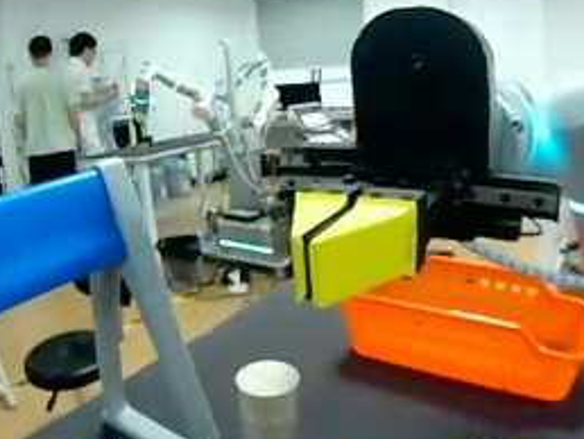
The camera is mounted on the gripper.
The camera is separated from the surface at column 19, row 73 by 154.9 in.
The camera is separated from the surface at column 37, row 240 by 11.0 in.
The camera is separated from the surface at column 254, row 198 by 120.9 in.
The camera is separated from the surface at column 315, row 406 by 18.3 in.
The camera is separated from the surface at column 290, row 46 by 244.6 in.
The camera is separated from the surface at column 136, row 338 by 85.1 in.
